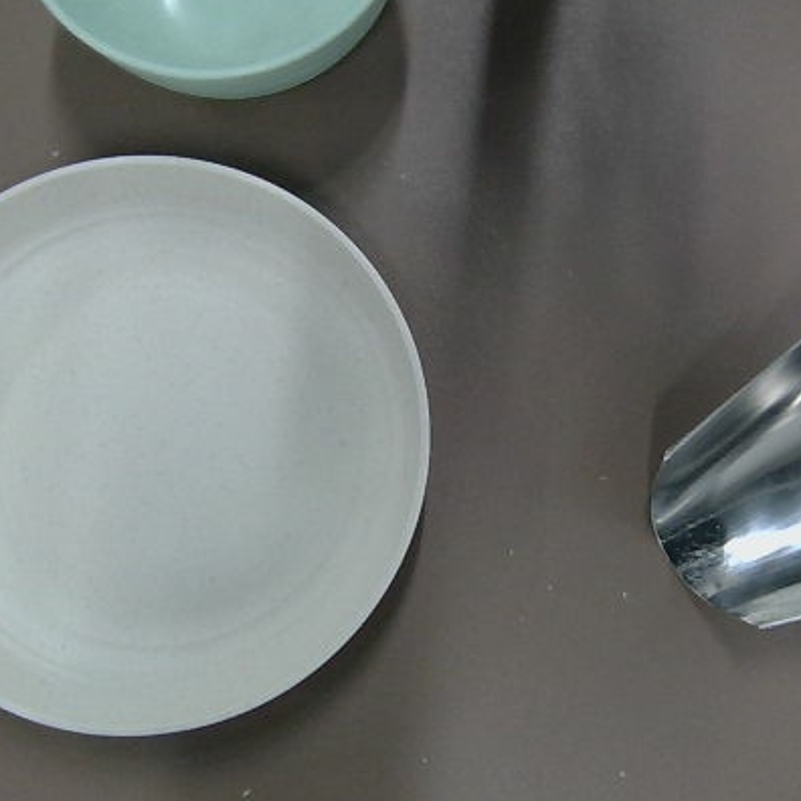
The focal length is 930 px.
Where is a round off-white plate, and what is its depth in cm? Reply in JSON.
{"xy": [138, 441], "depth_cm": 34.3}
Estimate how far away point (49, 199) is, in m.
0.333
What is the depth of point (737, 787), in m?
0.334
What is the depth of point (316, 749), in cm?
33.6
